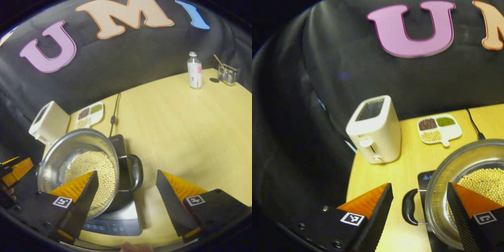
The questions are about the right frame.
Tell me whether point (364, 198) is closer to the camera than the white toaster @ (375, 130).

Yes

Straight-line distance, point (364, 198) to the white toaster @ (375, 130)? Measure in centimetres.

roughly 22 centimetres

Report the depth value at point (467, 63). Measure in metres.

Roughly 0.33 metres from the viewpoint.

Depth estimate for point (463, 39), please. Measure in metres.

The camera is 0.27 metres from point (463, 39).

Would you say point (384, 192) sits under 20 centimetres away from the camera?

Yes

